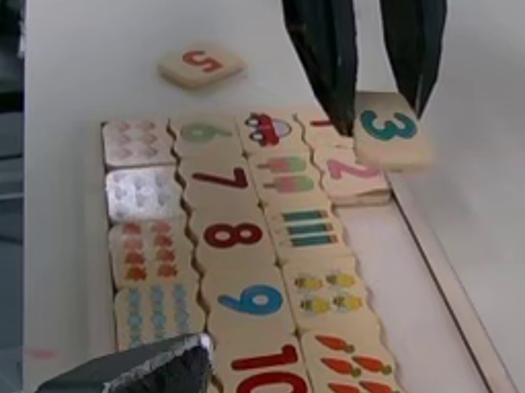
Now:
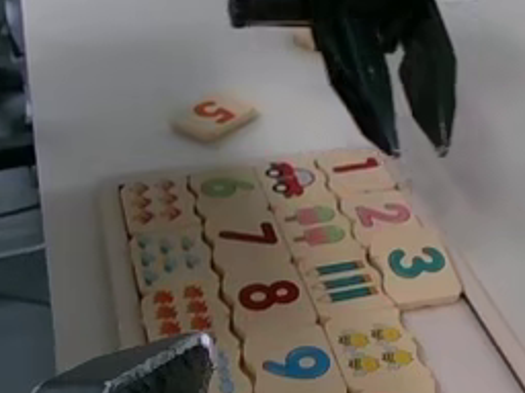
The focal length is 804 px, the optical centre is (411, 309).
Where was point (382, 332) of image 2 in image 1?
[336, 278]
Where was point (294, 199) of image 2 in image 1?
[269, 148]
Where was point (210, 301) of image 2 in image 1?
[176, 236]
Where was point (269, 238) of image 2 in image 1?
[240, 182]
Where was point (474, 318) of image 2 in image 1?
[427, 270]
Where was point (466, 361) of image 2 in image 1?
[415, 311]
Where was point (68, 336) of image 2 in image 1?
[37, 258]
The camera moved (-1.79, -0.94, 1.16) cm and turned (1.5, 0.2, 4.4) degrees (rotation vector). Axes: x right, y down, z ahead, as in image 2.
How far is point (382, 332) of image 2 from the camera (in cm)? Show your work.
Same point in image 1: (336, 278)
Lens distortion: small
Corrected for the turn = (336, 278) rotated by (-1.5, -0.2, -4.4) degrees = (332, 305)
Disparity in x = 332 − 382 = -50 px
Pixels from centre = 332 − 411 = -79 px
Depth = (focal length × move right − pixels from centre × move ahead) ÷ disparity = (804 × (-1.79) − (-79) × 1.16) ÷ (-50) = (-1439.16 − (-91.64)) ÷ (-50) = -1347.52 ÷ (-50) = 27.0 cm
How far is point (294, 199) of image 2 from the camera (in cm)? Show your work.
Same point in image 1: (269, 148)
Lens distortion: small
Corrected for the turn = (269, 148) rotated by (-1.5, -0.2, -4.4) degrees = (256, 181)
Disparity in x = 256 − 294 = -38 px
Pixels from centre = 256 − 411 = -155 px
Depth = (focal length × move right − pixels from centre × move ahead) ÷ disparity = (804 × (-1.79) − (-155) × 1.16) ÷ (-38) = (-1439.16 − (-179.8)) ÷ (-38) = -1259.36 ÷ (-38) = 33.1 cm
